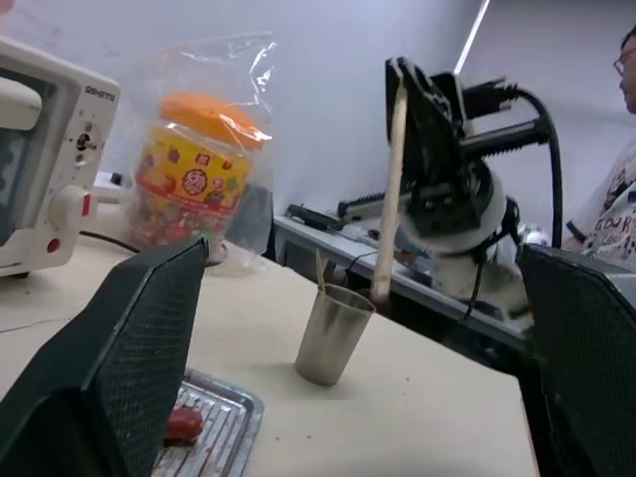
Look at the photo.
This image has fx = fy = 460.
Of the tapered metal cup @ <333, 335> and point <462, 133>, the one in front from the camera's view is point <462, 133>.
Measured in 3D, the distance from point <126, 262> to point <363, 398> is 16.3 inches.
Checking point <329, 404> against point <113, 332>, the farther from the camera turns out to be point <329, 404>.
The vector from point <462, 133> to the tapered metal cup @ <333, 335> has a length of 9.5 inches.
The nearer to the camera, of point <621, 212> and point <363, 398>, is point <363, 398>.
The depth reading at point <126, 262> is 3.1 inches.
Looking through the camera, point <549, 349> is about 3.4 inches away.
